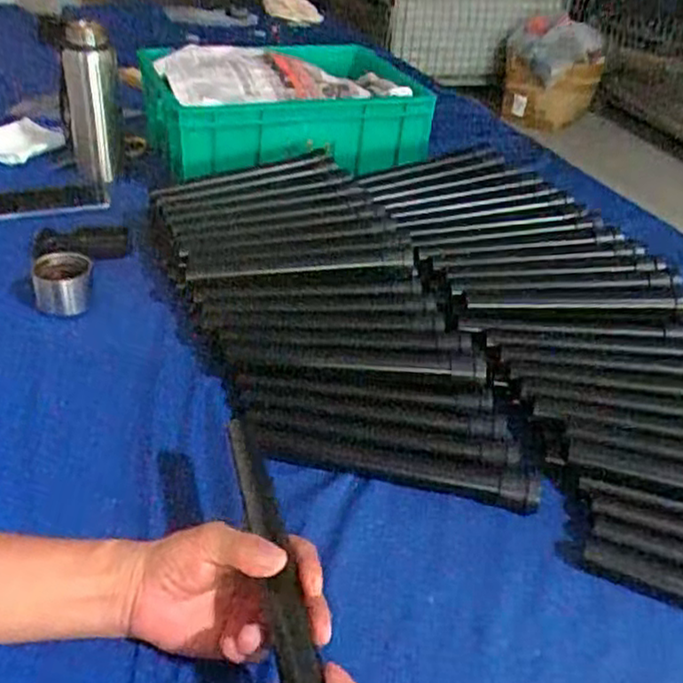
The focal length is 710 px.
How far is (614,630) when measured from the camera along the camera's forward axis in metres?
0.51

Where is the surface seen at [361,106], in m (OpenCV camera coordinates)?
(0.027, -0.323, 0.973)

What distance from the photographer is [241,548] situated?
1.388ft

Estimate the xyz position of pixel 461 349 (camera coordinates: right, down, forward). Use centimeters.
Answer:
(11.7, 0.7, 69.1)

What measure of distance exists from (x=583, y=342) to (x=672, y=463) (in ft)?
0.54

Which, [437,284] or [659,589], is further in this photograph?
[437,284]

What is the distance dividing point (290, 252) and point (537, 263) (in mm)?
279

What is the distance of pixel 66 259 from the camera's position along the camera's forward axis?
74.9 cm

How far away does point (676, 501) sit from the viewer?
1.898 ft

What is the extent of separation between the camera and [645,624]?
51.3 centimetres

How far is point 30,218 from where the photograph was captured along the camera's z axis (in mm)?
898

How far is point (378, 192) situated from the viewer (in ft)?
2.94

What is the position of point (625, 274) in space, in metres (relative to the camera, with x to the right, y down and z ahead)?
(0.312, -0.074, 0.777)

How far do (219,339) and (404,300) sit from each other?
0.20 metres

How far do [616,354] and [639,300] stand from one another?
87mm

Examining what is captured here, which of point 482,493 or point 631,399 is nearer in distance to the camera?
point 482,493

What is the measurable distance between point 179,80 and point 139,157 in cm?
25.1

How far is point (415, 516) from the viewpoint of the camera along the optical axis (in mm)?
582

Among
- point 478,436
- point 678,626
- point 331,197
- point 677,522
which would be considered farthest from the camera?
point 331,197

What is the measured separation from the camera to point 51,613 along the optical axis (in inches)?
17.49

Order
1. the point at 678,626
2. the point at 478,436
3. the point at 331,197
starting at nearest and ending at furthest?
the point at 678,626 < the point at 478,436 < the point at 331,197

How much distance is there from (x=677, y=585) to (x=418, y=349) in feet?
0.97

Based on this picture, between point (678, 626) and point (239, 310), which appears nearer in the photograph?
point (678, 626)
